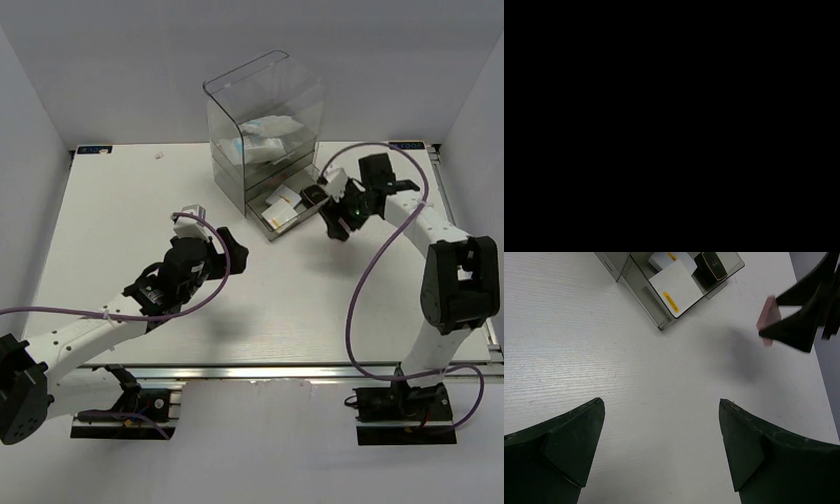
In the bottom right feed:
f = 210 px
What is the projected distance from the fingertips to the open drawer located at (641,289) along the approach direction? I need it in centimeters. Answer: 22.6 cm
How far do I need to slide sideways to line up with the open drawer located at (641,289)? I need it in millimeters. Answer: left 38 mm
